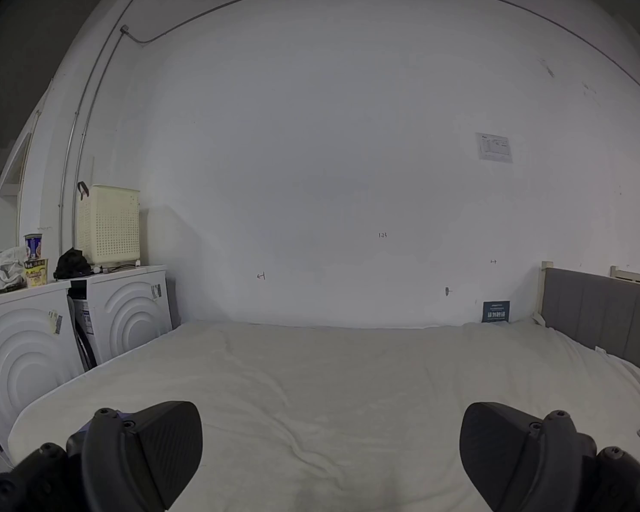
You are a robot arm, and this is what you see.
**Work out which of pixel (206,402) and pixel (147,177) is closer to the camera.**
pixel (206,402)

**Pixel (256,154) — depth, in metres? Number only.**
1.28

**In this picture, how far from the camera is pixel (168,137), in metres? Number only.**
1.40

**Depth to pixel (147,308), please. Measure in metres. Number only.**
1.09

**Which is nearer to the camera, would you say: pixel (148,200) or pixel (398,412)?**
pixel (398,412)

